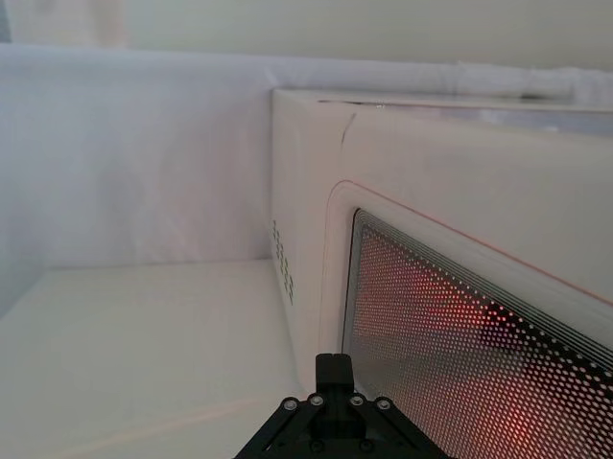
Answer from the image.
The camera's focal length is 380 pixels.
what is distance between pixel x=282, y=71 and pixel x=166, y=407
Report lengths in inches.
16.2
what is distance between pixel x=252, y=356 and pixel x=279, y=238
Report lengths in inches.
5.6
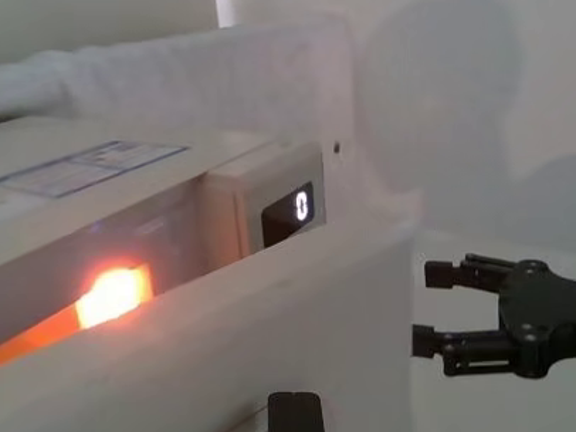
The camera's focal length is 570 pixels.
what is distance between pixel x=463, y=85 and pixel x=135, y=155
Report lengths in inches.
28.0
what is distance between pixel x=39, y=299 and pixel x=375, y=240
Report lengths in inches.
5.0
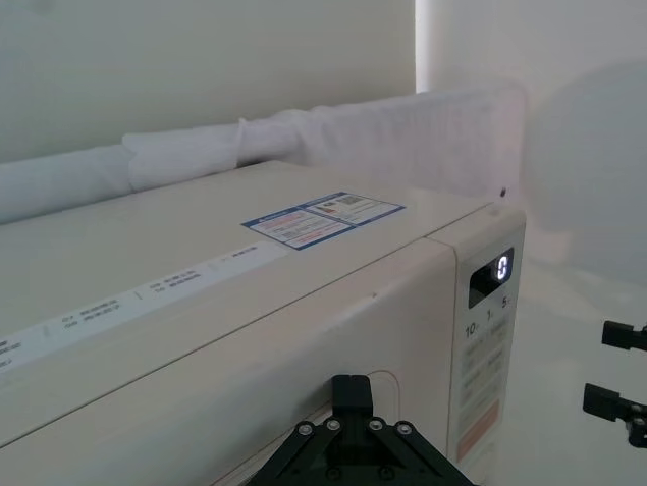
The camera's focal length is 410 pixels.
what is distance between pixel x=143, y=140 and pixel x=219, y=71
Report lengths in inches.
8.0
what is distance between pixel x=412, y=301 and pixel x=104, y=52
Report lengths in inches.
17.5
